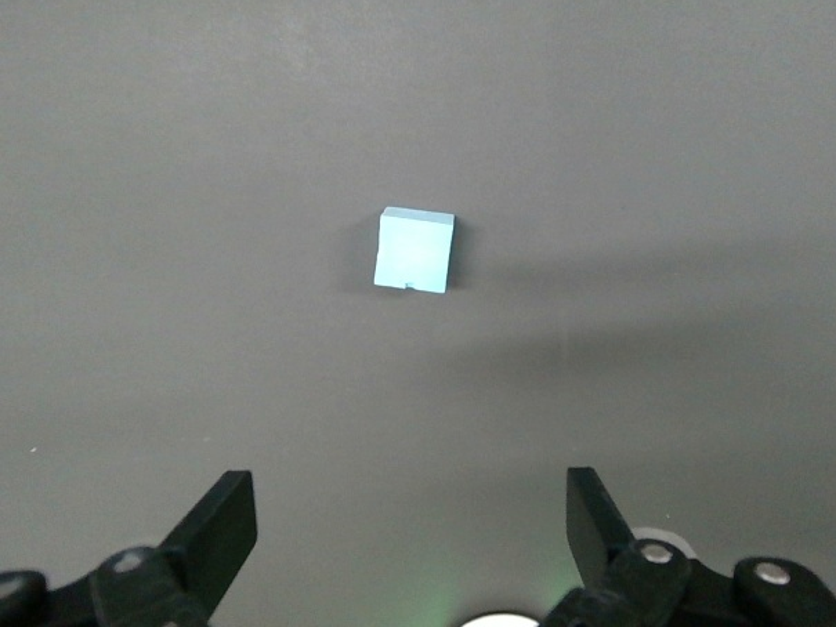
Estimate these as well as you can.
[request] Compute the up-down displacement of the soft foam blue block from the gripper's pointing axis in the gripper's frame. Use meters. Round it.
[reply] 0.09 m up
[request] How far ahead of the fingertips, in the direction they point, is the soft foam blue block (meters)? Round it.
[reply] 0.29 m
